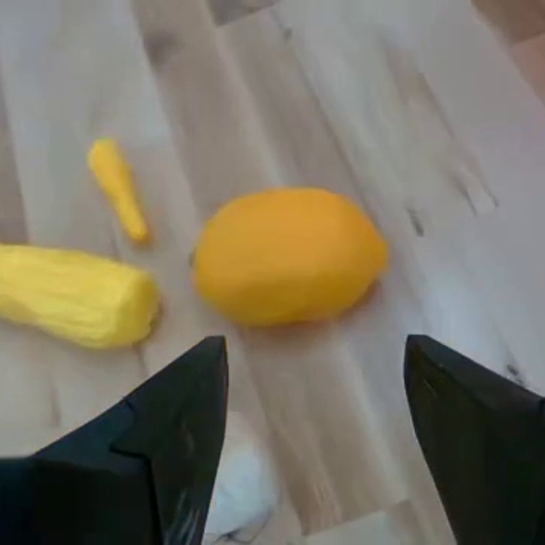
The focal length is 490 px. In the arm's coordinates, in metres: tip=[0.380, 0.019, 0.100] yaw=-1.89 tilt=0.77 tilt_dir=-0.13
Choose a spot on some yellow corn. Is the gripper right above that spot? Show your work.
Yellow corn: at (40, 292)
Spot straight below the gripper: (340, 413)
Error right in the image ≈ -0.118 m
Error up in the image ≈ 0.044 m
Image right, in the arm's axes = (cos(yaw), sin(yaw)) = (cos(-1.89), sin(-1.89)) = (-0.314, -0.949)
Image up, in the arm's axes = (-sin(yaw), cos(yaw)) = (0.949, -0.314)
Move = error right * image right + error up * image up = -0.118 * (-0.314, -0.949) + 0.044 * (0.949, -0.314) = (0.079, 0.098) m
Goal = tip + move = (0.380, 0.019) + (0.079, 0.098) = (0.459, 0.117) m
Length of the move = sqrt(0.079^2 + 0.098^2) = 0.126 m
Lined up (within 0.02 m)? 0.126 >= 0.02, so no
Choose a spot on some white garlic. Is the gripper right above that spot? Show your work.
White garlic: at (241, 488)
Spot straight below the gripper: (340, 413)
Error right in the image ≈ -0.033 m
Error up in the image ≈ -0.028 m
Image right, in the arm's axes = (cos(yaw), sin(yaw)) = (cos(-1.89), sin(-1.89)) = (-0.314, -0.949)
Image up, in the arm's axes = (-sin(yaw), cos(yaw)) = (0.949, -0.314)
Move = error right * image right + error up * image up = -0.033 * (-0.314, -0.949) + (-0.028) * (0.949, -0.314) = (-0.016, 0.040) m
Goal = tip + move = (0.380, 0.019) + (-0.016, 0.040) = (0.364, 0.059) m
Length of the move = sqrt((-0.016)^2 + 0.040^2) = 0.043 m
Lined up (within 0.02 m)? 0.043 >= 0.02, so no
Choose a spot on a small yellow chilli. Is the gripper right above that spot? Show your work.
Small yellow chilli: at (117, 191)
Spot straight below the gripper: (340, 413)
Error right in the image ≈ -0.102 m
Error up in the image ≈ 0.103 m
Image right, in the arm's axes = (cos(yaw), sin(yaw)) = (cos(-1.89), sin(-1.89)) = (-0.314, -0.949)
Image up, in the arm's axes = (-sin(yaw), cos(yaw)) = (0.949, -0.314)
Move = error right * image right + error up * image up = -0.102 * (-0.314, -0.949) + 0.103 * (0.949, -0.314) = (0.130, 0.064) m
Goal = tip + move = (0.380, 0.019) + (0.130, 0.064) = (0.510, 0.083) m
Length of the move = sqrt(0.130^2 + 0.064^2) = 0.145 m
Lined up (within 0.02 m)? 0.145 >= 0.02, so no
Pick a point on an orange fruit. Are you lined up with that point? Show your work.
Orange fruit: at (288, 253)
Spot straight below the gripper: (340, 413)
Error right in the image ≈ -0.013 m
Error up in the image ≈ 0.049 m
Image right, in the arm's axes = (cos(yaw), sin(yaw)) = (cos(-1.89), sin(-1.89)) = (-0.314, -0.949)
Image up, in the arm's axes = (-sin(yaw), cos(yaw)) = (0.949, -0.314)
Move = error right * image right + error up * image up = -0.013 * (-0.314, -0.949) + 0.049 * (0.949, -0.314) = (0.051, -0.003) m
Goal = tip + move = (0.380, 0.019) + (0.051, -0.003) = (0.431, 0.016) m
Length of the move = sqrt(0.051^2 + (-0.003)^2) = 0.051 m
Lined up (within 0.02 m)? 0.051 >= 0.02, so no
